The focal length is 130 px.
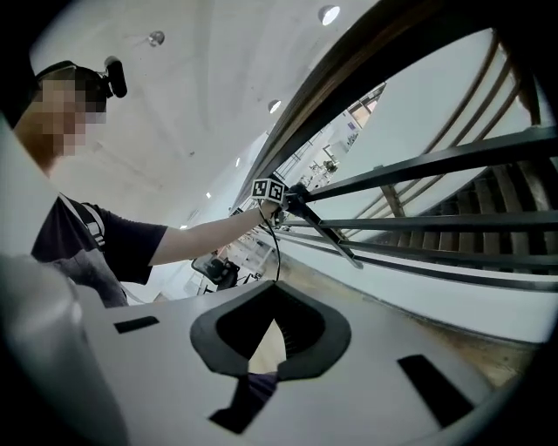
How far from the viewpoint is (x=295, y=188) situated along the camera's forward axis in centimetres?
53.6

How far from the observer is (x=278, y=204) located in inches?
17.40

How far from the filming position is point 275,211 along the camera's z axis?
1.518 feet

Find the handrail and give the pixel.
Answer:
(367, 78)

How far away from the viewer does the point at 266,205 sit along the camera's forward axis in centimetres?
44.2
